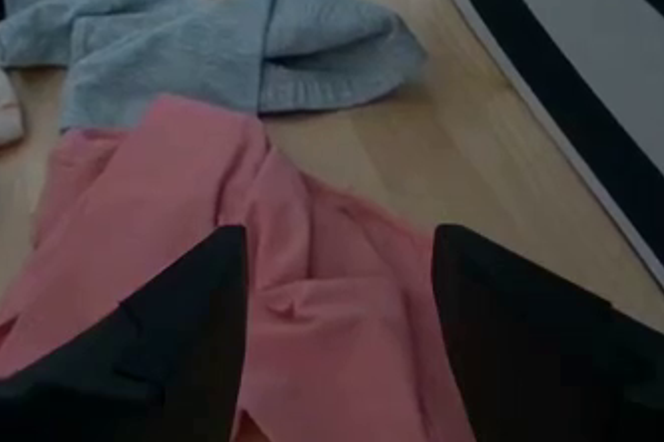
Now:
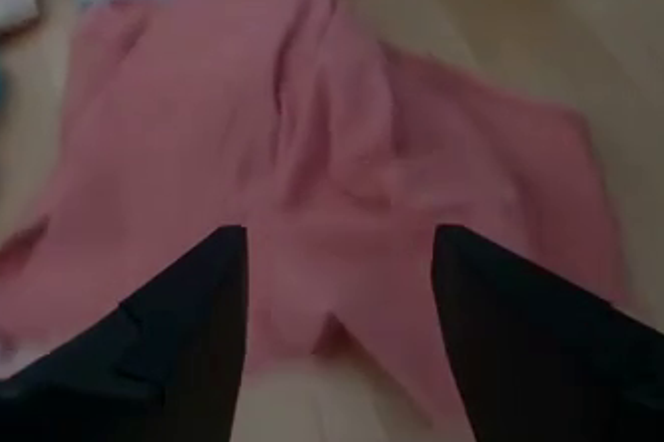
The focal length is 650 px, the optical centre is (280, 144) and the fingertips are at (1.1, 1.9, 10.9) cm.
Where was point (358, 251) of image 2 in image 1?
[272, 355]
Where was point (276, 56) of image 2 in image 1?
[218, 186]
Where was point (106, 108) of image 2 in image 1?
[75, 223]
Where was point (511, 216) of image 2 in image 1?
[396, 329]
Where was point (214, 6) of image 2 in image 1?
[170, 142]
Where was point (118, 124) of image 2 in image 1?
[83, 236]
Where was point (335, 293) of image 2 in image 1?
[251, 392]
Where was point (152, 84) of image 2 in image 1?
[114, 204]
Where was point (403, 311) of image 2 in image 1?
[306, 407]
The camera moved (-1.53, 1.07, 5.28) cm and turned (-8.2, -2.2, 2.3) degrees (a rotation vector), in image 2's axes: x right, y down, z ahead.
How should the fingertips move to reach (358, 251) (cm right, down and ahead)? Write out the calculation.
Same point in image 1: (272, 355)
Lens distortion: small
Without the rotation = (272, 355) rotated by (8.2, 2.2, -2.3) degrees = (303, 256)
Parallax in x = 303 − 358 = -55 px
Pixels from centre = 303 − 280 = 23 px
Depth = (focal length × move right − pixels from centre × move ahead) / parallax = (650 × (-1.53) − 23 × 5.28) / (-55) = (-994.5 − 121.44) / (-55) = -1115.94 / (-55) = 20.3 cm
Right of the camera = (x − centre x) × depth / focal length = (358 − 280) × 20.3 / 650 = 2.4 cm
Down from the camera = (y − centre y) × depth / focal length = (251 − 144) × 20.3 / 650 = 3.3 cm
Offset = (right, down, depth) − fingertips = (2.4, 3.3, 20.3) − (1.1, 1.9, 10.9) = (1.3, 1.4, 9.4) cm
Between the fingers? no
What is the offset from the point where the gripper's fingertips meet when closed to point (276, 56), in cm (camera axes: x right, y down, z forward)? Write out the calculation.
Same point in image 1: (218, 186)
Lens distortion: small
Without the rotation = (218, 186) rotated by (8.2, 2.2, -2.3) degrees = (243, 95)
Parallax in y = 95 − 56 = 39 px
Pixels from centre = 95 − 144 = -49 px
Depth = (focal length × move down − pixels from centre × move ahead) / parallax = (650 × 1.07 − (-49) × 5.28) / 39 = (695.5 − (-258.72)) / 39 = 954.22 / 39 = 24.5 cm
Right of the camera = (x − centre x) × depth / focal length = (276 − 280) × 24.5 / 650 = -0.2 cm
Down from the camera = (y − centre y) × depth / focal length = (56 − 144) × 24.5 / 650 = -3.3 cm
Offset = (right, down, depth) − fingertips = (-0.2, -3.3, 24.5) − (1.1, 1.9, 10.9) = (-1.3, -5.2, 13.6) cm
Between the fingers? no
